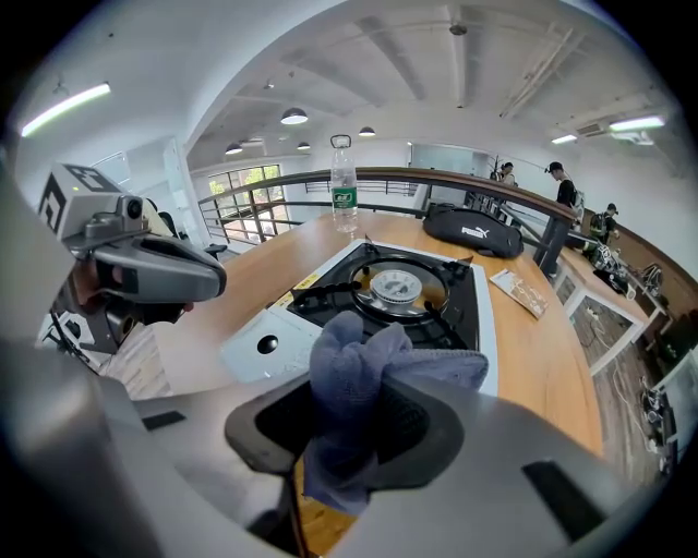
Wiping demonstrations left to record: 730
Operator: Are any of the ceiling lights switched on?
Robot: Yes, some are lit.
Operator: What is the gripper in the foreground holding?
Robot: A crumpled grey-blue cloth
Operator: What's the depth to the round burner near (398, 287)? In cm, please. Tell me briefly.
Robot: The round burner near (398, 287) sits 22.3 cm from the camera.
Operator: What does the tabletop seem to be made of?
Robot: Wood
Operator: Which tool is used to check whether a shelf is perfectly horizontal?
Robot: A spirit level
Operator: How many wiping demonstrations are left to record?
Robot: There are 730 wiping demonstrations left to record.
